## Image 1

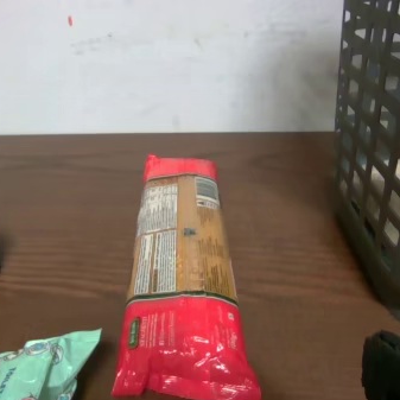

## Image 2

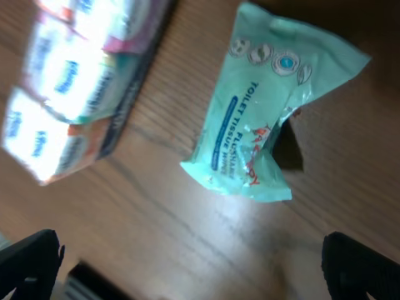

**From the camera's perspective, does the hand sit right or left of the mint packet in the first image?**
Right

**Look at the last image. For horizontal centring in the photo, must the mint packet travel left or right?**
Left

